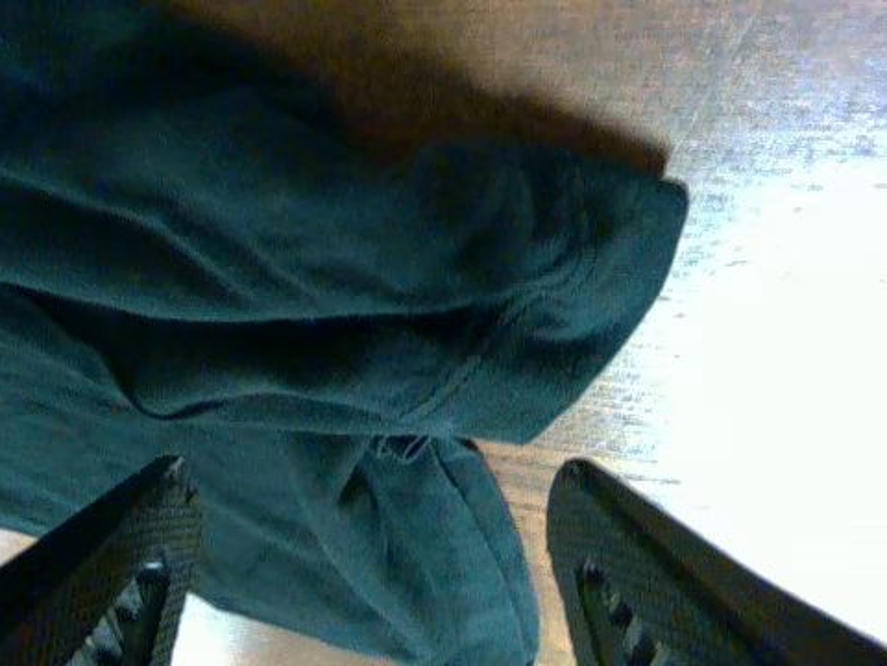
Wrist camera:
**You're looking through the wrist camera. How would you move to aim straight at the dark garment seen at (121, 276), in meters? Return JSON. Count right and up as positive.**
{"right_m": -0.055, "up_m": 0.027}

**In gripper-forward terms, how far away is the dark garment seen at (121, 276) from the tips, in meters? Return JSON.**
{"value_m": 0.053}

